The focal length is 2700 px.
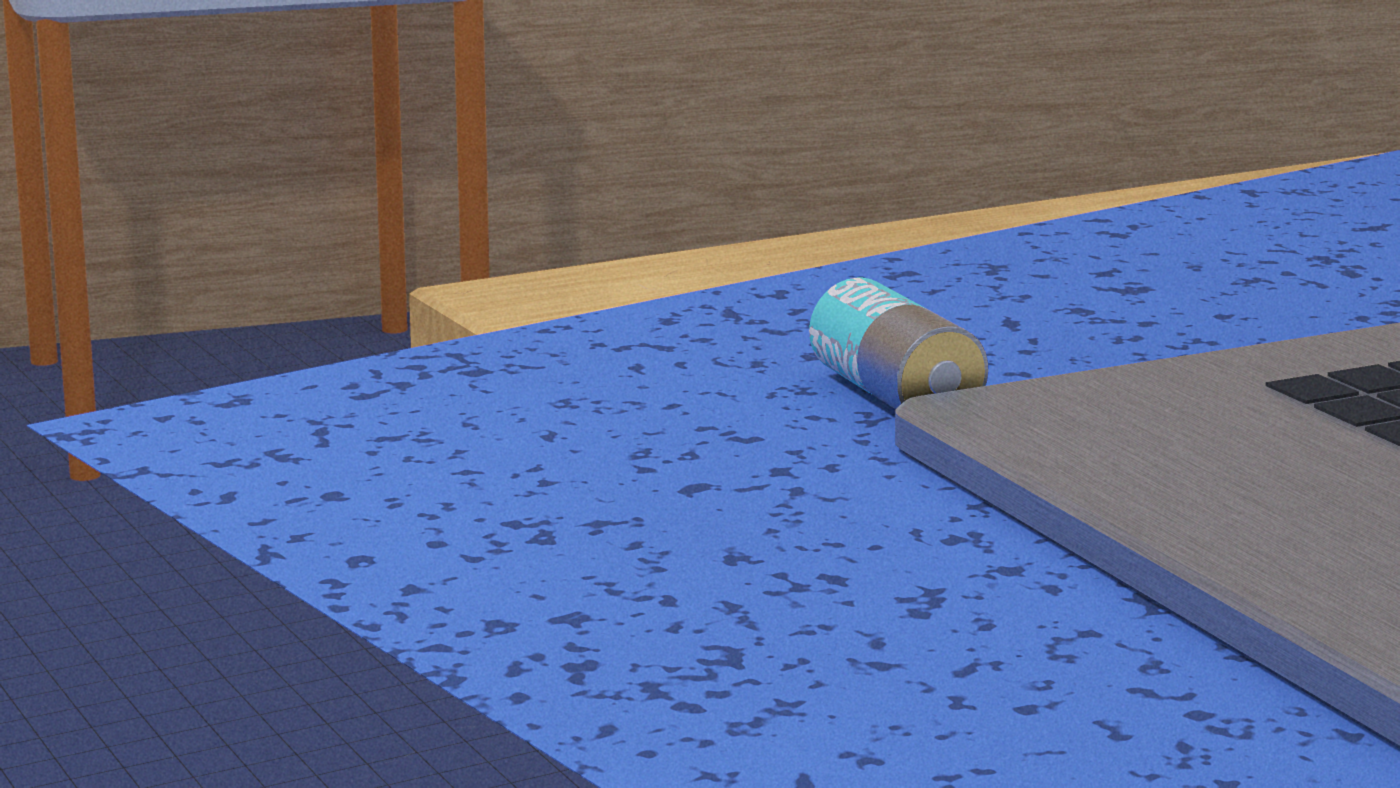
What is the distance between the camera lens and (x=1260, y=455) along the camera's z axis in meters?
0.62

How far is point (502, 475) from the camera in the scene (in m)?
0.64

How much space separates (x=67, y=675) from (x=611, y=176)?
116.6 cm

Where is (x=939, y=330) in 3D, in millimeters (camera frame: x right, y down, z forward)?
(59, -16, 666)

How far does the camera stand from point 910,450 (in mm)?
648

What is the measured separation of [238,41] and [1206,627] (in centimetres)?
247.7

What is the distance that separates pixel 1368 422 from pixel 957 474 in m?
0.10

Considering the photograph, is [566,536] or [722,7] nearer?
[566,536]

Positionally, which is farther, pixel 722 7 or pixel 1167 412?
pixel 722 7

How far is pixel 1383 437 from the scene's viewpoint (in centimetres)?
62.9

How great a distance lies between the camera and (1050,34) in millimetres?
3219

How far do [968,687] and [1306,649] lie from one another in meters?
0.07

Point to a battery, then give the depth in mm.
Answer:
(893,343), 670 mm

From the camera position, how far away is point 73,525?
2411mm

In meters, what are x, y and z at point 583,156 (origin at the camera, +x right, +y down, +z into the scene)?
(-0.133, -0.270, 3.075)

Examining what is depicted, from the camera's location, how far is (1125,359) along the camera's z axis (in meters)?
0.73

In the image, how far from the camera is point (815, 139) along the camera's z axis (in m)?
3.16

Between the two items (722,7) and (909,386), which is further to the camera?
(722,7)
